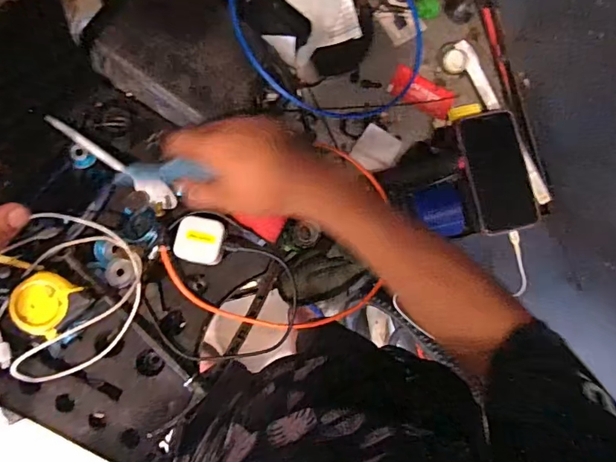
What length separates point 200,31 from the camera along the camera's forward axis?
1.663 ft

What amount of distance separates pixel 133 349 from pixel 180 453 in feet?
0.595

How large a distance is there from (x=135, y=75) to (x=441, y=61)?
1.211ft

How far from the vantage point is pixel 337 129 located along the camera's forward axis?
1.924ft

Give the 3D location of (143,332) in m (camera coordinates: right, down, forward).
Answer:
(-0.162, 0.101, 0.486)

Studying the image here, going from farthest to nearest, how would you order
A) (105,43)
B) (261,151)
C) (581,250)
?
(581,250) → (105,43) → (261,151)

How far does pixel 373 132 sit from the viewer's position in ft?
1.878

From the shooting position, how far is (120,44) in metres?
0.452

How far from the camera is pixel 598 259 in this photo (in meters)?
0.513

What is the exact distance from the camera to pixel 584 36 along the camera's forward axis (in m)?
0.471

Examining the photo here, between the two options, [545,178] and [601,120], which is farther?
[545,178]

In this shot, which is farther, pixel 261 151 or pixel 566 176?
pixel 566 176

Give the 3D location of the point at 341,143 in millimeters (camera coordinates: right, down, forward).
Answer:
(44, -109, 585)

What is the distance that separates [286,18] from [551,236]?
0.433 meters

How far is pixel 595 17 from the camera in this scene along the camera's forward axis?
0.449m

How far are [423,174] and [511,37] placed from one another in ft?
0.676

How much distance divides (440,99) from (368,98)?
9.2 cm

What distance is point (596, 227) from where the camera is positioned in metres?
0.509

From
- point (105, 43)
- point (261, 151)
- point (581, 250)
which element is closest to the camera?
point (261, 151)

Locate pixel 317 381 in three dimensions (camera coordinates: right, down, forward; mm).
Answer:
(13, 181, 562)

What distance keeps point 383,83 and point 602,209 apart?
0.303 metres

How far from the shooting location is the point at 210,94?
482 mm

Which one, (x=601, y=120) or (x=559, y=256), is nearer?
(x=601, y=120)
